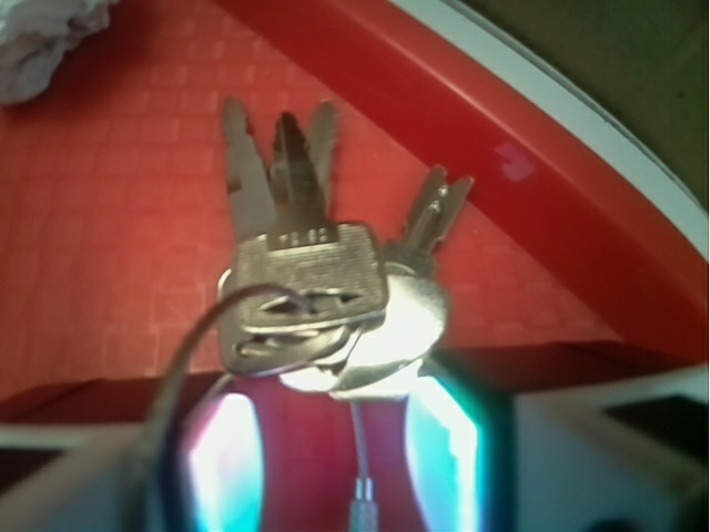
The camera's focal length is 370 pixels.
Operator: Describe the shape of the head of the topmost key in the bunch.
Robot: rectangular with rounded corners
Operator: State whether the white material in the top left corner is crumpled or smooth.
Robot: crumpled
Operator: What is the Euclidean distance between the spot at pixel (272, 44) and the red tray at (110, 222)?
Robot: 5.8 centimeters
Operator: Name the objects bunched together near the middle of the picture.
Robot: keys
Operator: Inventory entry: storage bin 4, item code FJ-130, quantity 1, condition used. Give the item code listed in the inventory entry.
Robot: FJ-130
